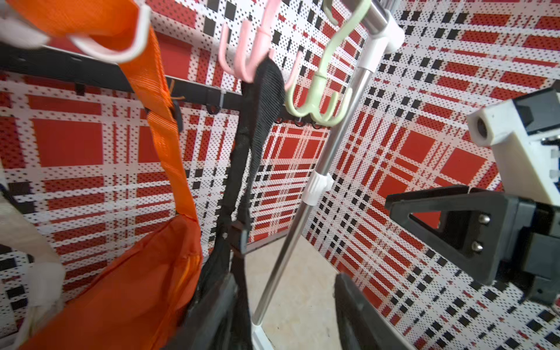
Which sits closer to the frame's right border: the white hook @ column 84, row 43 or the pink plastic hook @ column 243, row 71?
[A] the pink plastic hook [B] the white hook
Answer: [A]
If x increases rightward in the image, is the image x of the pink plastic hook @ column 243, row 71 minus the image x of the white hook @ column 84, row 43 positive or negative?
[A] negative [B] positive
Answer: [B]
